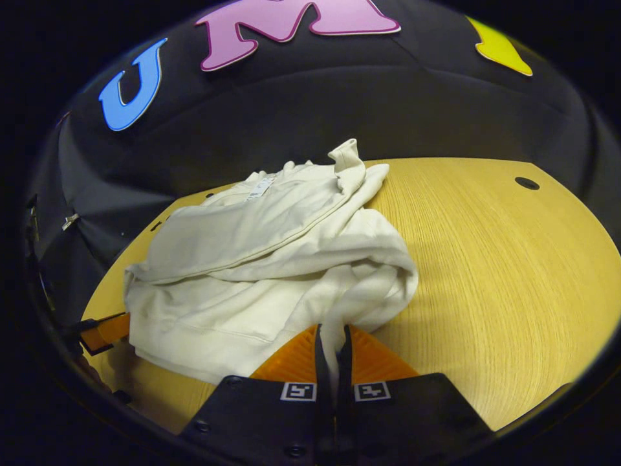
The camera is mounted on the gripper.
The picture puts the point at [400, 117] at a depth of 308mm.
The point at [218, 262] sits 244mm from the camera.
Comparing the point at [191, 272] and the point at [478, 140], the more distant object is the point at [478, 140].
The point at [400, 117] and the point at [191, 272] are 458mm apart.
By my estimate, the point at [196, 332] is 170mm from the camera.
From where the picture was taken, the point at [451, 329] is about 118mm away.
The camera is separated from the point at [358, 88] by 274mm.
